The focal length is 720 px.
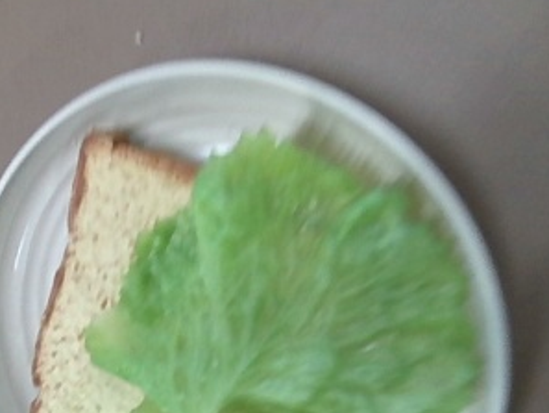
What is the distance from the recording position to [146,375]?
9.37 inches

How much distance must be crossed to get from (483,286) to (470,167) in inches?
1.68

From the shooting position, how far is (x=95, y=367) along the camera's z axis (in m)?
0.262

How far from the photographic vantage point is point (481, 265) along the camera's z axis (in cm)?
23.3

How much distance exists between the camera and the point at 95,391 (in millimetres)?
263

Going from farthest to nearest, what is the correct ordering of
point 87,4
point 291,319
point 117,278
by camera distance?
point 87,4 > point 117,278 > point 291,319

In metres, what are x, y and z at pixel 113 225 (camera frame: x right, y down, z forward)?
(-0.060, 0.007, 0.260)

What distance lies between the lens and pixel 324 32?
0.259 m

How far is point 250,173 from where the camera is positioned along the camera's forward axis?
0.772 ft

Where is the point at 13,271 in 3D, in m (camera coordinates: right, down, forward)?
(-0.105, 0.026, 0.277)

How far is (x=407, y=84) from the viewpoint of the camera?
255 millimetres

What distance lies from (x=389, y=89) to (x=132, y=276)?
0.110m

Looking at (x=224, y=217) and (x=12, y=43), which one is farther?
(x=12, y=43)

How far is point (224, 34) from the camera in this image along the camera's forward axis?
26.8 cm

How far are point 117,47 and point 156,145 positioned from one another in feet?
0.156

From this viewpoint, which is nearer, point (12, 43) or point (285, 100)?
point (285, 100)

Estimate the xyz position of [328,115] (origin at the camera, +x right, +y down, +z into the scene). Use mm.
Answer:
(17, -30, 240)

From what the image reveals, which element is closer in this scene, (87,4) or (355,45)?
(355,45)

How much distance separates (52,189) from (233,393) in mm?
107

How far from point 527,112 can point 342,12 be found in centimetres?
7.0

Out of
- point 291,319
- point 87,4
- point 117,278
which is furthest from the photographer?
point 87,4

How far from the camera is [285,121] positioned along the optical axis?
24.8 cm
